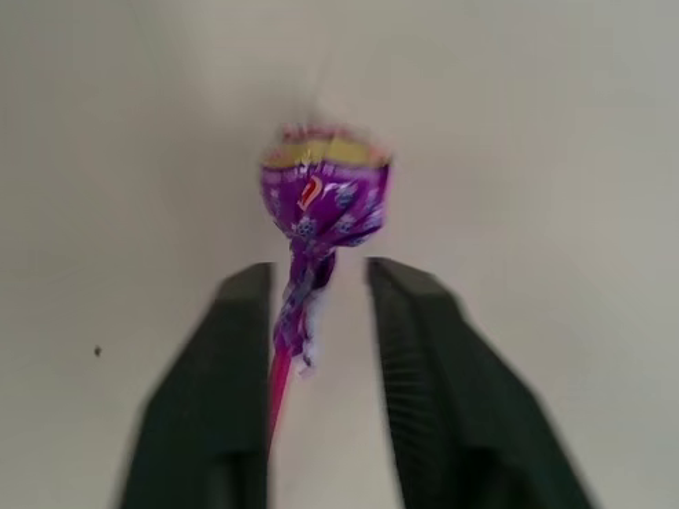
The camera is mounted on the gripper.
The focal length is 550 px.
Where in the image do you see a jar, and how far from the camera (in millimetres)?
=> no jar in view
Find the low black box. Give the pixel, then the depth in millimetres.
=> not found
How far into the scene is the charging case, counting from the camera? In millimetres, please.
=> no charging case visible
